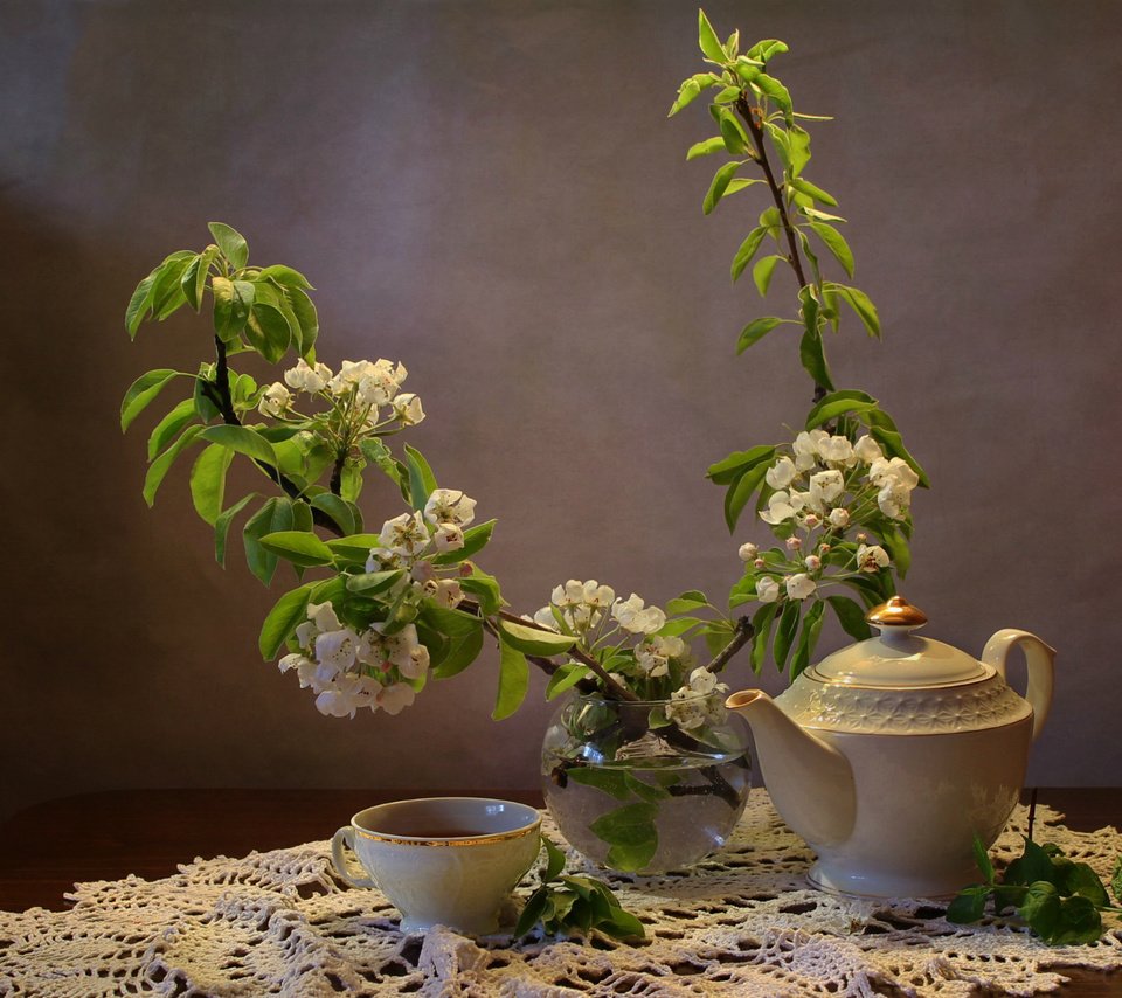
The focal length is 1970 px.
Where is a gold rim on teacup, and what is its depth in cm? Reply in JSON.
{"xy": [449, 839], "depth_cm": 102.1}
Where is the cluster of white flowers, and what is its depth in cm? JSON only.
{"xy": [828, 507], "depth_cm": 113.9}
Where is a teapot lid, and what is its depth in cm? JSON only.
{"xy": [899, 655], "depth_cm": 110.9}
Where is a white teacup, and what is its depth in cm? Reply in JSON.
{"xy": [443, 858], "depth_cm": 101.9}
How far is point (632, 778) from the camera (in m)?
1.117
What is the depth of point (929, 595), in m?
1.517
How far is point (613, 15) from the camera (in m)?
1.510
